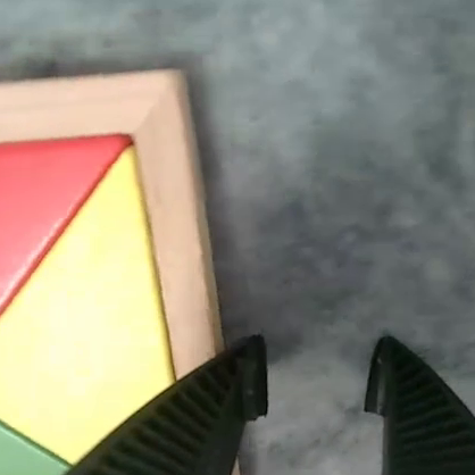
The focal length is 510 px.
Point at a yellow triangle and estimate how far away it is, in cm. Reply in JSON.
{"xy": [74, 357], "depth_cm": 12.0}
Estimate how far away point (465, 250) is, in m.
0.112
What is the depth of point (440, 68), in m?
0.100
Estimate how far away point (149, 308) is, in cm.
11.5
